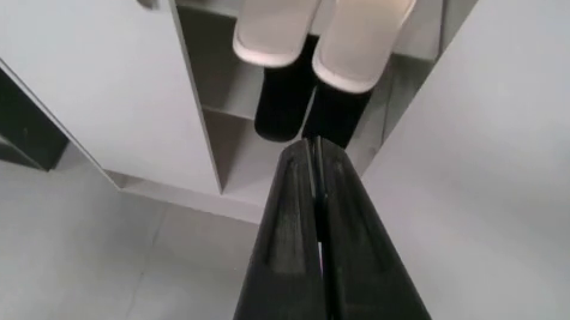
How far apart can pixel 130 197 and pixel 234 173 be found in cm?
32.1

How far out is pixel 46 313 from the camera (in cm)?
90.6

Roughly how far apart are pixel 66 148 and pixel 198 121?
625mm

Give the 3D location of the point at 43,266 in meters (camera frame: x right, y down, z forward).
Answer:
(-0.586, 0.260, 0.941)

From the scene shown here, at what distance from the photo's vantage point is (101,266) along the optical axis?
3.104ft

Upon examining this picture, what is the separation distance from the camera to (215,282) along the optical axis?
942 mm

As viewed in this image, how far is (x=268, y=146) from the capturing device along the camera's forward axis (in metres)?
0.89

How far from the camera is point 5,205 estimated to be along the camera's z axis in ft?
3.22

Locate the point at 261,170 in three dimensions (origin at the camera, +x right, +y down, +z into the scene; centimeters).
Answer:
(-5.4, 2.4, 86.9)

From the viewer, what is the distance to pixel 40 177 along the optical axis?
101.3 centimetres

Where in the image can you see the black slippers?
[311,109]

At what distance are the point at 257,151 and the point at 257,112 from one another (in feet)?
0.78

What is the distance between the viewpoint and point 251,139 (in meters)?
0.90

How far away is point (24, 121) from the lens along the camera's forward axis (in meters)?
0.88

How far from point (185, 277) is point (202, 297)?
65 mm
